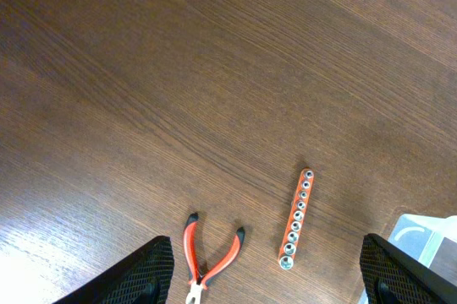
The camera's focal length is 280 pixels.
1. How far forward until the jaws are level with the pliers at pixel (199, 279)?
approx. 6.1 in
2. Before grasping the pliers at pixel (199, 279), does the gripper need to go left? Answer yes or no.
yes
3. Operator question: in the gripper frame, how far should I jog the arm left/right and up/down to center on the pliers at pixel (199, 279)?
left by 3.3 in, down by 8.1 in
